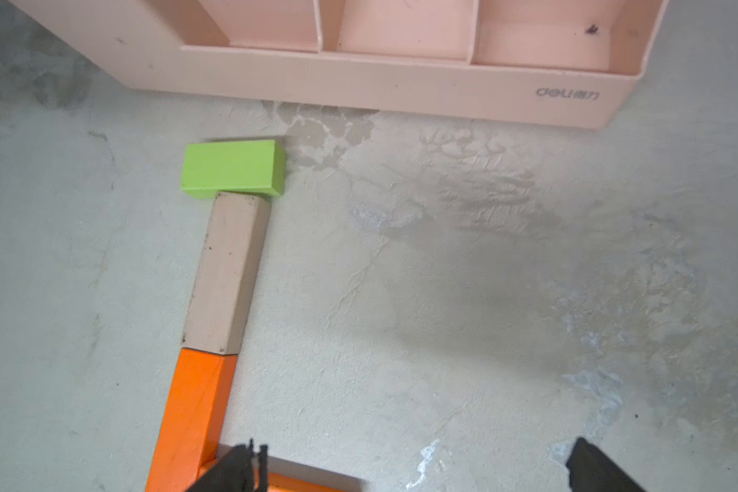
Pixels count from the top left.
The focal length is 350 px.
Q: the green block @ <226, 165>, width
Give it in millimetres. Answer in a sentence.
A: From the image, the width of the green block @ <226, 165> is estimated at 32 mm.
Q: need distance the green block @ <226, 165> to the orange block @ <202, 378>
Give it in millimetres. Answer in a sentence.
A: The orange block @ <202, 378> lies at a distance from the green block @ <226, 165> of about 121 mm.
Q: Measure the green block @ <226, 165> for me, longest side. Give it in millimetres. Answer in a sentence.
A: The longest side of the green block @ <226, 165> is approximately 65 mm.
